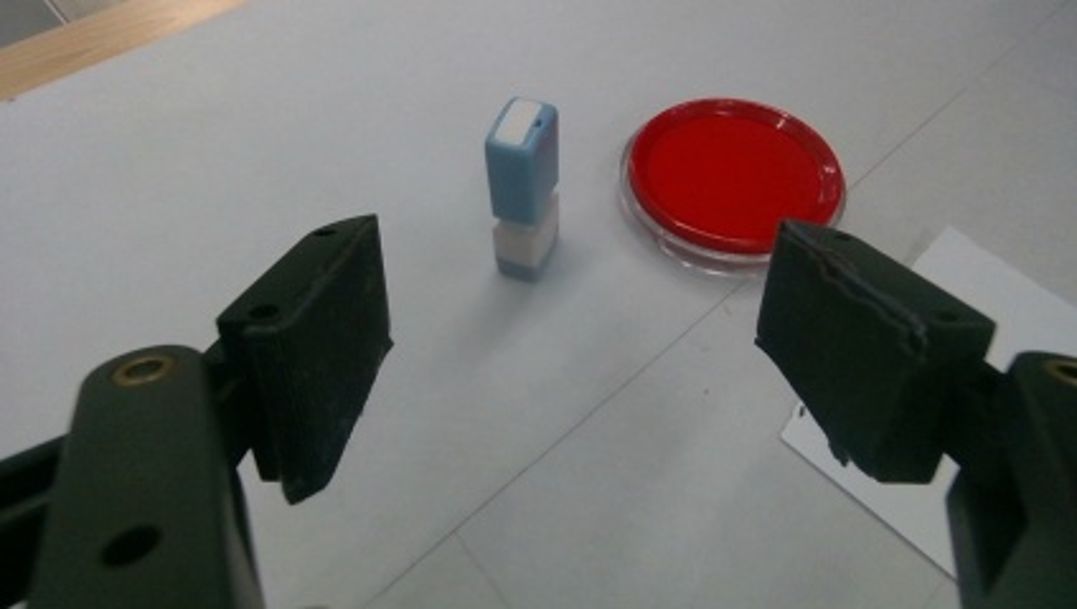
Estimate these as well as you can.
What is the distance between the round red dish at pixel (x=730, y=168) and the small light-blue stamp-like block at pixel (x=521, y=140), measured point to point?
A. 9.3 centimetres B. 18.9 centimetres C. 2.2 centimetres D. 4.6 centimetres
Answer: A
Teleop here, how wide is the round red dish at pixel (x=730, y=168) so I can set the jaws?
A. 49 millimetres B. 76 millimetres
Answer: B
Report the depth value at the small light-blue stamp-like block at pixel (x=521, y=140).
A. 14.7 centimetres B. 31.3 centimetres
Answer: A
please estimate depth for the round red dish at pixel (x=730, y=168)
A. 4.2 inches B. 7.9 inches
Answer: B
